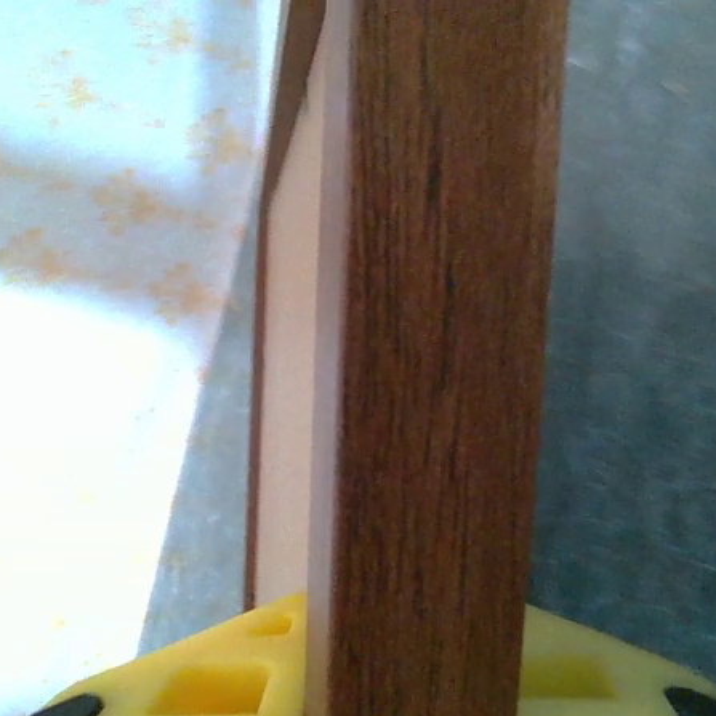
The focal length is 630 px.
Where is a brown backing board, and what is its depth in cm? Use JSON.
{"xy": [441, 88], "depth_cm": 5.2}
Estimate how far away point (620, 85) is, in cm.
24.8
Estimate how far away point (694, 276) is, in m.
0.21
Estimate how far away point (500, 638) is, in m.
0.05
